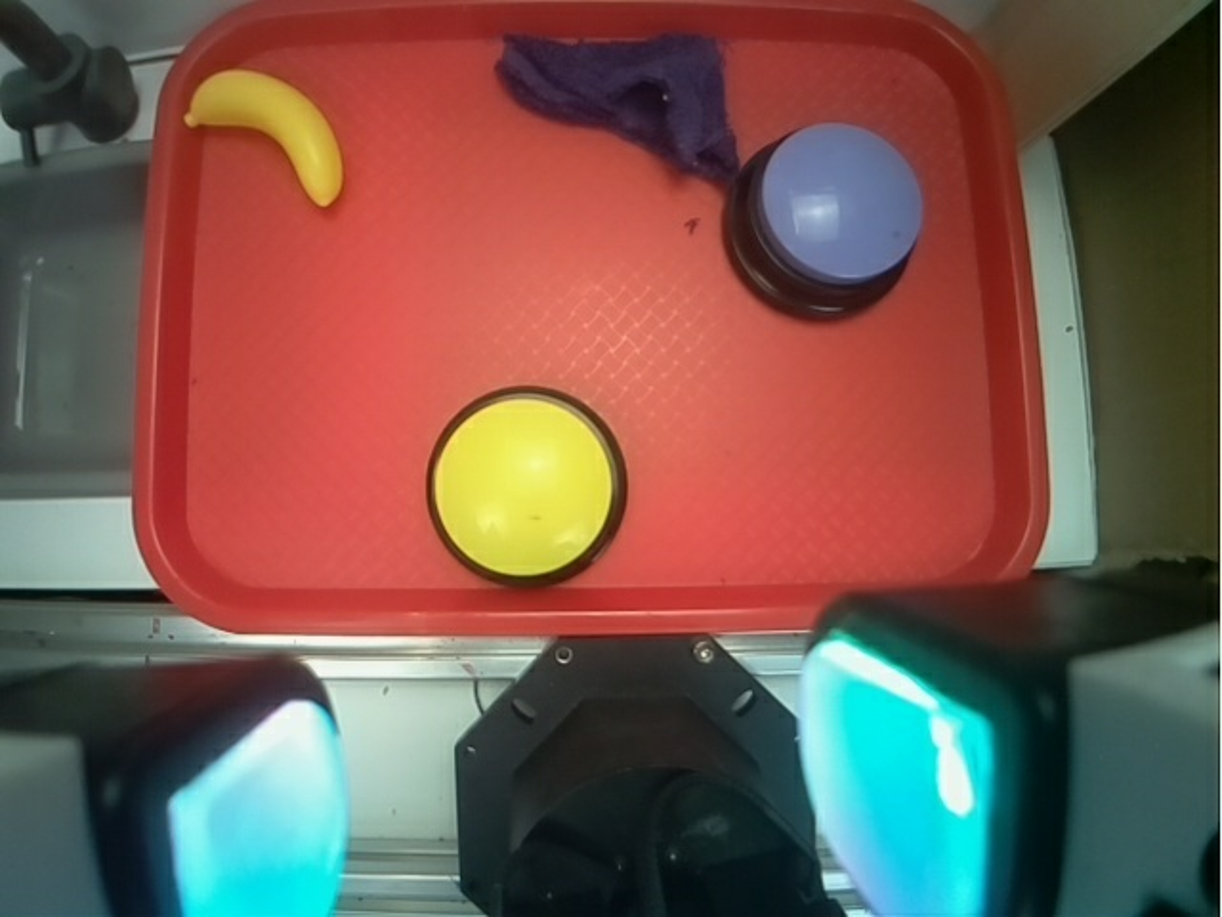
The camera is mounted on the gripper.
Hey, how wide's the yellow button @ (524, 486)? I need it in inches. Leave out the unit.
3.1
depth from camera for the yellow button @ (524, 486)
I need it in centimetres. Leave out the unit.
25.0
